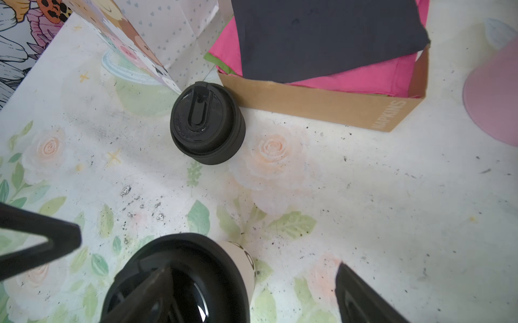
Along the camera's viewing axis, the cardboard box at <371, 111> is 185 millimetres out.
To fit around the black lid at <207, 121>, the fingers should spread 89 millimetres.
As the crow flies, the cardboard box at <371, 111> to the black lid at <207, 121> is 173 millimetres.
